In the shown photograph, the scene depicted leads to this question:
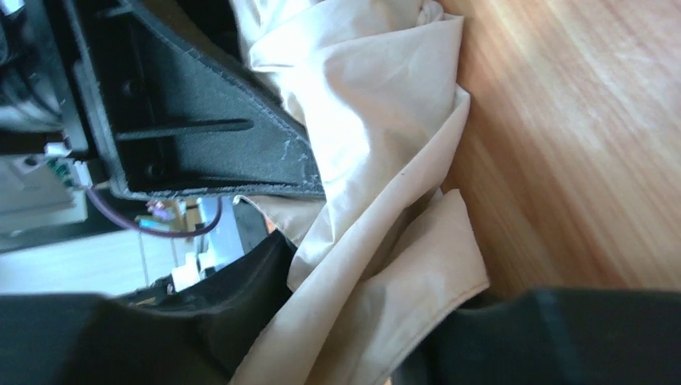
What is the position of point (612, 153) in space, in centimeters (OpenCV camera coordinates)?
(5.8, -0.8, 7.1)

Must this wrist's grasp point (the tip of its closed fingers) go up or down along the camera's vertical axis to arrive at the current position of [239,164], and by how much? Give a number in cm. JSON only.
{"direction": "up", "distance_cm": 2.7}

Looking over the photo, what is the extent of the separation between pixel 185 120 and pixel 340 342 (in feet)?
0.294

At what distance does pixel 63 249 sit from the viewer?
3139 mm

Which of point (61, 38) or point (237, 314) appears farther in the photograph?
point (61, 38)

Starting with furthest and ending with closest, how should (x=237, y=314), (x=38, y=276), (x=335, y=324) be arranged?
(x=38, y=276) > (x=335, y=324) > (x=237, y=314)

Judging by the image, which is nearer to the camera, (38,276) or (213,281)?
(213,281)

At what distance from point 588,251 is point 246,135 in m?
0.099

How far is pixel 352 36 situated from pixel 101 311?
0.289 ft

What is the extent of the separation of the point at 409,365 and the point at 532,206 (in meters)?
0.051

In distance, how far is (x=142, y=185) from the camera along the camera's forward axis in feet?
0.406

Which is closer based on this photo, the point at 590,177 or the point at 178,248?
the point at 590,177

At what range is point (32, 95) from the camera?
13.9 cm

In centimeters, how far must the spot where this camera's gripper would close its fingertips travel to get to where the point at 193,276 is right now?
98.1

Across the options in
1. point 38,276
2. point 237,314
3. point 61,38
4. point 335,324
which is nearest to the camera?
point 237,314

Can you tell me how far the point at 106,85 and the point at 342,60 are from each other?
80 mm

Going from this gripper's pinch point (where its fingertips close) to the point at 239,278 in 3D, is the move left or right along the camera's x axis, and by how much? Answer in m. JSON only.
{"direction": "left", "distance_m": 0.018}

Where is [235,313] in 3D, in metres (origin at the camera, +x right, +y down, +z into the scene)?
(-0.018, 0.022, 0.061)

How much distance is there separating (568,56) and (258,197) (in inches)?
3.78

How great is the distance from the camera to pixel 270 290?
0.088m

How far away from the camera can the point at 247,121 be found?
0.110 metres

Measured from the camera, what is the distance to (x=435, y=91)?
9.7 centimetres

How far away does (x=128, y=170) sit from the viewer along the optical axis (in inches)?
4.73

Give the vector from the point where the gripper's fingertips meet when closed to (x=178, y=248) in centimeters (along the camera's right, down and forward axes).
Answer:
(-164.2, 58.2, 342.0)

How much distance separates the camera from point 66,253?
10.304 feet

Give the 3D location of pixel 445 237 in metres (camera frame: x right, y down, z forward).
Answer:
(0.027, 0.012, 0.087)

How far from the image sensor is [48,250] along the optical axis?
309.1 centimetres
